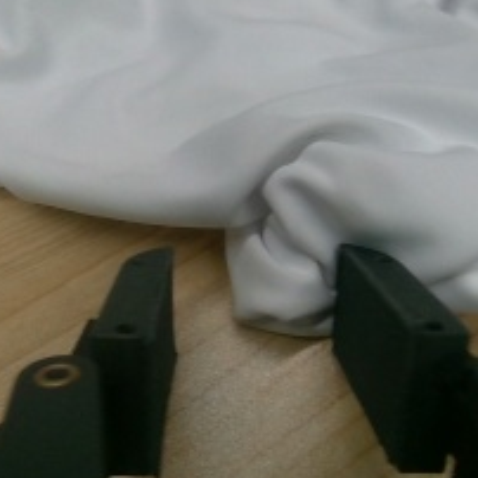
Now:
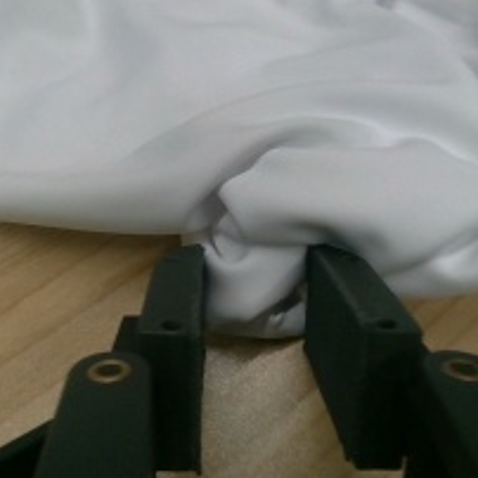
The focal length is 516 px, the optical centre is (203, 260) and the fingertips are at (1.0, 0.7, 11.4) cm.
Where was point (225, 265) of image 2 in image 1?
[268, 260]
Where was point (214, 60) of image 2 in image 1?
[273, 55]
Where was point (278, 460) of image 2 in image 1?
[314, 456]
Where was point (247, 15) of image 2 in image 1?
[305, 14]
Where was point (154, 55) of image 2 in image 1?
[209, 48]
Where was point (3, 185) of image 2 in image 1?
[60, 167]
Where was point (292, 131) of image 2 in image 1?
[336, 125]
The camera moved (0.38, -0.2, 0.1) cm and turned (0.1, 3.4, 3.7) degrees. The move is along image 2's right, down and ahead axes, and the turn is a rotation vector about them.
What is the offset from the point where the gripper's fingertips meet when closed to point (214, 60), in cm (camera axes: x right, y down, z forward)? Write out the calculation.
Same point in image 1: (273, 55)
Lens distortion: small, but the parallax is too slight for a reliable depth
Estimated depth ≈ 12.8 cm
Right of the camera = (x - centre x) · depth / focal length = (214 - 203) · 12.8 / 516 = 0.3 cm
Down from the camera = (y - centre y) · depth / focal length = (60 - 260) · 12.8 / 516 = -5.0 cm
From the fingertips = (right, down, depth) - fingertips = (0.3, -5.0, 12.8) - (1.0, 0.7, 11.4) = (-0.7, -5.7, 1.4) cm
Between the fingers? no
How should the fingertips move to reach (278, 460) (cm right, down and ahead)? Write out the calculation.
Same point in image 1: (314, 456)
Lens distortion: small
With the camera's turn undone = (314, 456) rotated by (-0.1, -3.4, -3.7) degrees = (295, 448)
Parallax in x = 295 - 278 = 17 px
Pixels from centre = 295 - 203 = 92 px
Depth = (focal length · move right - pixels from centre · move ahead) / parallax = (516 · 0.38 - 92 · 0.1) / 17 = (196.08 - 9.2) / 17 = 186.88 / 17 = 11.0 cm
Right of the camera = (x - centre x) · depth / focal length = (278 - 203) · 11.0 / 516 = 1.6 cm
Down from the camera = (y - centre y) · depth / focal length = (460 - 260) · 11.0 / 516 = 4.3 cm
From the fingertips = (right, down, depth) - fingertips = (1.6, 4.3, 11.0) - (1.0, 0.7, 11.4) = (0.6, 3.6, -0.4) cm
Between the fingers? no
